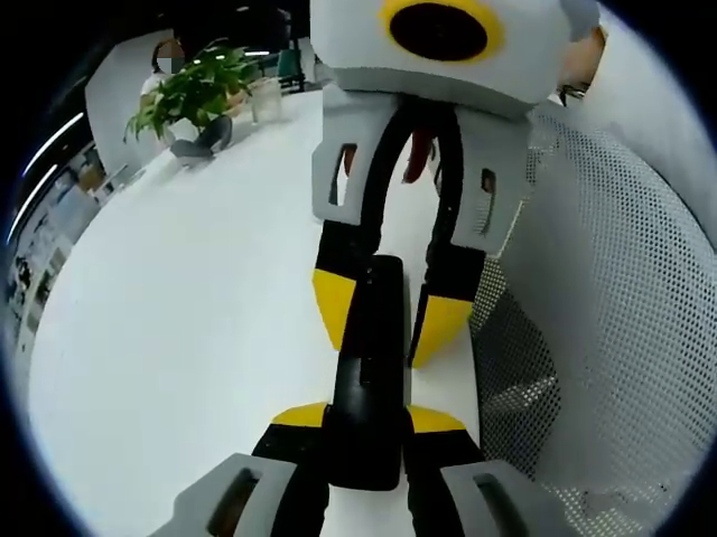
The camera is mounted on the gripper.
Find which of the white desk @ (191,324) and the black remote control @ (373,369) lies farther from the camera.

The white desk.

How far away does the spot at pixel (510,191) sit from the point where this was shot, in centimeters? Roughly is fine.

~8 cm.

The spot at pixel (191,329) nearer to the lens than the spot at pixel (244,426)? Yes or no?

No.

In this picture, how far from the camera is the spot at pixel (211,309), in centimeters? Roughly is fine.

~17 cm.

